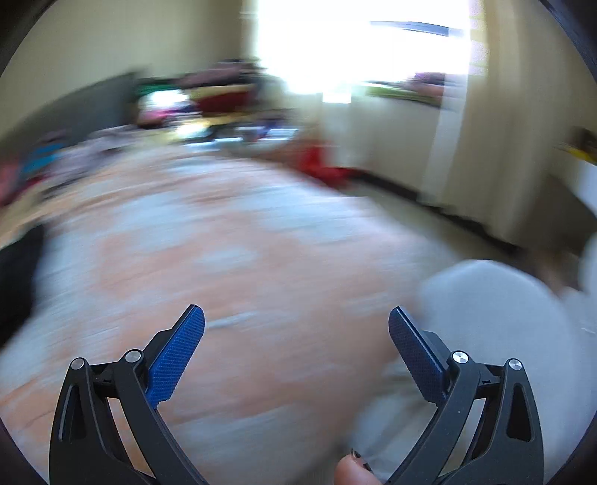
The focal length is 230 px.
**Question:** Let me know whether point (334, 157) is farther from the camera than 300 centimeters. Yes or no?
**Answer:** no

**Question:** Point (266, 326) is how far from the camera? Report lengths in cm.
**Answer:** 14.9 centimeters

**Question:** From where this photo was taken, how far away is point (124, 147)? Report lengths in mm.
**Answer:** 654 millimeters

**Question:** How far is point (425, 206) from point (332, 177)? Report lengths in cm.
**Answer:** 62.4 centimeters

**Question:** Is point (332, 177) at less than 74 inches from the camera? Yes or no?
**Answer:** yes

